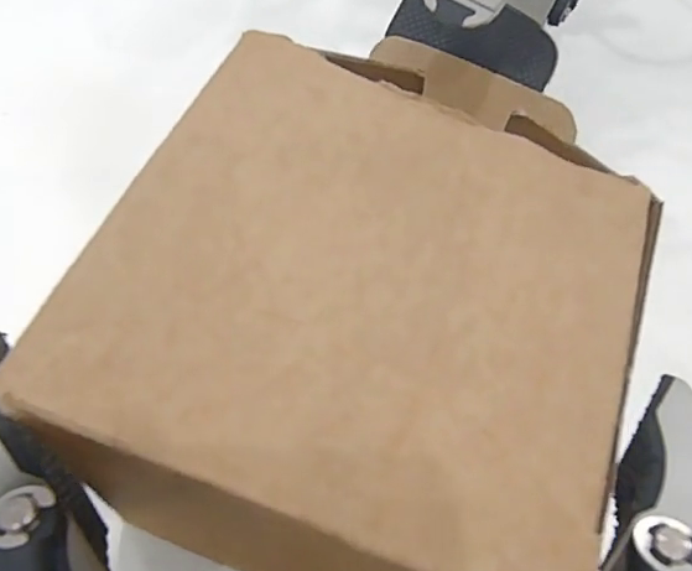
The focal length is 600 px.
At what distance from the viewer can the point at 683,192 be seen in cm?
22.5

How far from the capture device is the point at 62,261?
0.569 ft

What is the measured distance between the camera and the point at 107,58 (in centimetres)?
22.3

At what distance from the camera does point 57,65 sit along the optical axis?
0.218 metres

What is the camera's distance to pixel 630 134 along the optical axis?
0.239m

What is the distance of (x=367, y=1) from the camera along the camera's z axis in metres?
0.262

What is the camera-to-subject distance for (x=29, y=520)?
7.7cm

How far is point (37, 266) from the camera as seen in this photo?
171 millimetres
